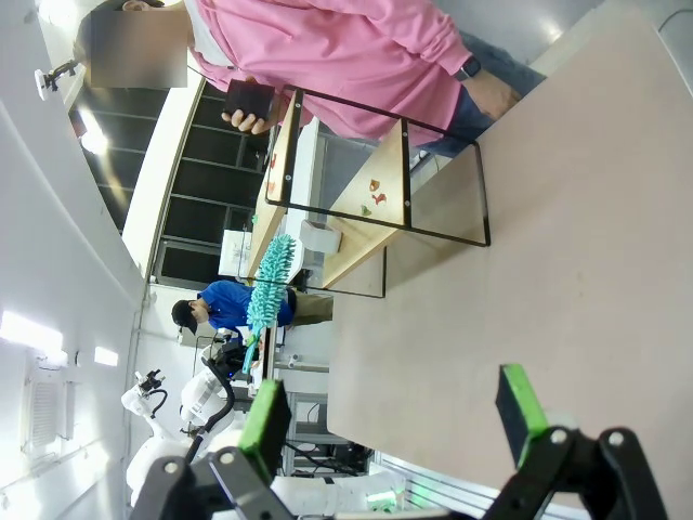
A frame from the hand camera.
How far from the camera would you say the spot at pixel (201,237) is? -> Around 5.12 m.
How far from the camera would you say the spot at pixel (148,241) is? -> Around 4.80 m.
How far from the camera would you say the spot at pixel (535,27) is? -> Around 1.42 m.
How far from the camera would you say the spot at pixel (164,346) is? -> Around 4.86 m.
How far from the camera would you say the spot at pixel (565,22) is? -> Around 1.27 m.
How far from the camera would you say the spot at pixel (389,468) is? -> Around 1.04 m.
